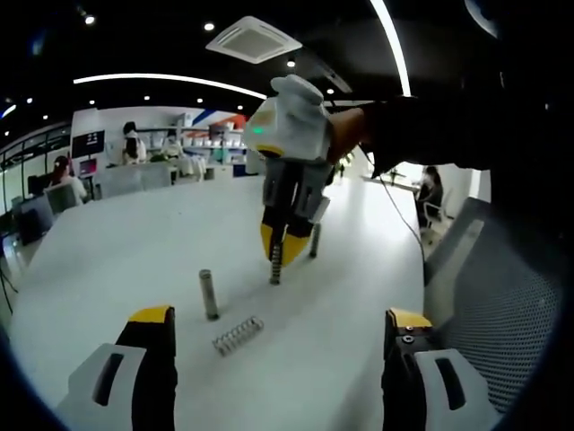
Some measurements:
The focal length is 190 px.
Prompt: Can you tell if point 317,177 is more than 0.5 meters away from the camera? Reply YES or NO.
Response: NO.

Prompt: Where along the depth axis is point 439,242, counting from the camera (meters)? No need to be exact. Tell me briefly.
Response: Point 439,242 lies at roughly 0.29 meters from the camera.

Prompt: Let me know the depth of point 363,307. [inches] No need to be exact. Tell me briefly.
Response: The range from the camera to point 363,307 is 8 inches.

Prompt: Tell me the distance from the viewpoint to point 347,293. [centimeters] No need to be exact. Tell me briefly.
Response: Relative to the camera, point 347,293 sits at a depth of 23 centimeters.

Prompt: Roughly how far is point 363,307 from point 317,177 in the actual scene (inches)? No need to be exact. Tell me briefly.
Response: A straight line from point 363,307 to point 317,177 would be 7 inches long.

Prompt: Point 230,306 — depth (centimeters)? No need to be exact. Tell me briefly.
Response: The z-distance from the camera to point 230,306 is 20 centimeters.

